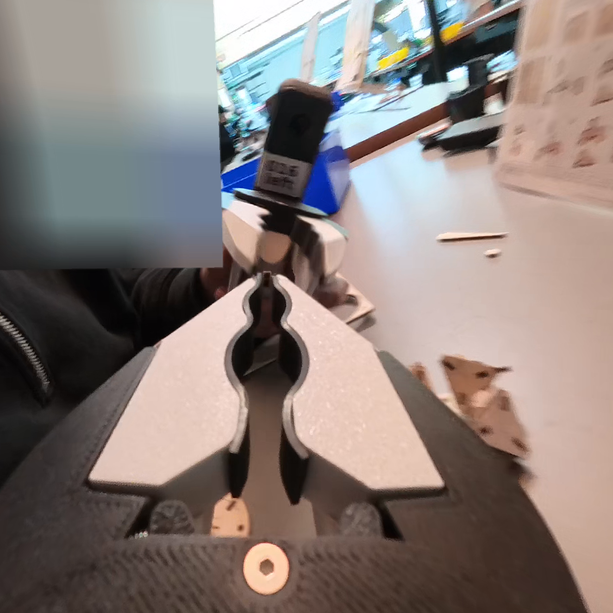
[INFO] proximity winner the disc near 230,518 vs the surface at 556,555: The surface at 556,555.
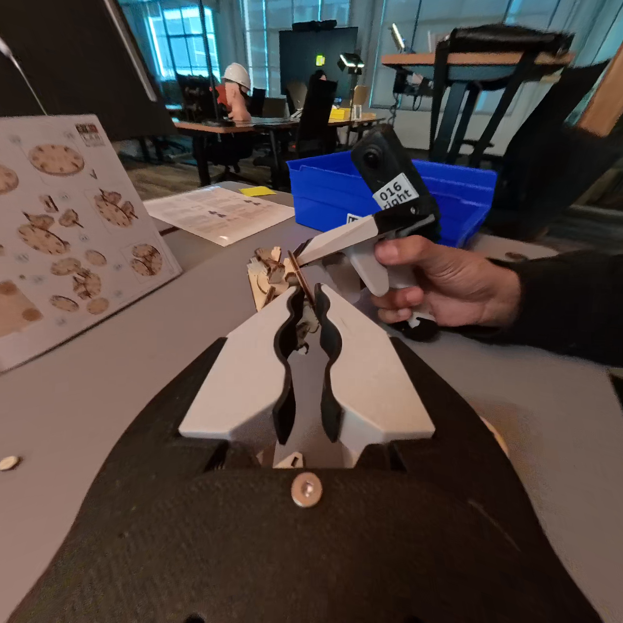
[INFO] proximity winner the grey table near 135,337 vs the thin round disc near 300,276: The thin round disc.
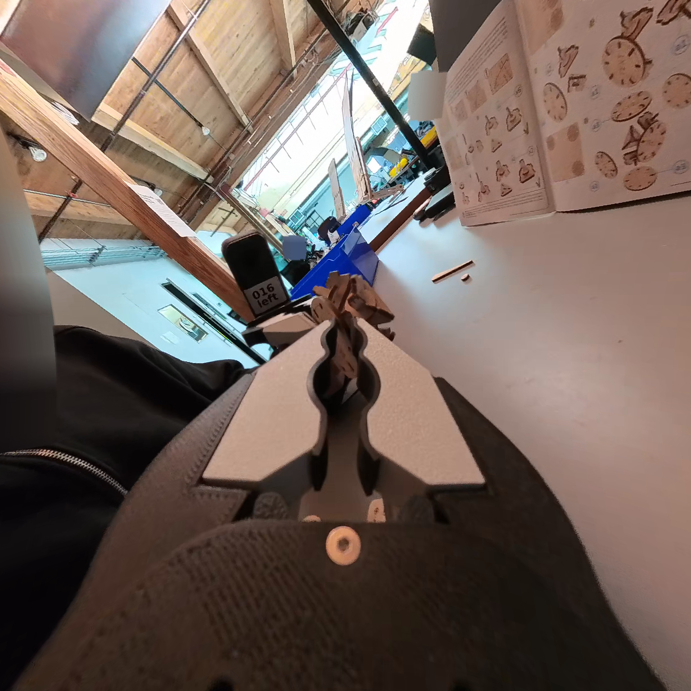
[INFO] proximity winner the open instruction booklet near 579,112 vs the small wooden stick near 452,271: The open instruction booklet.
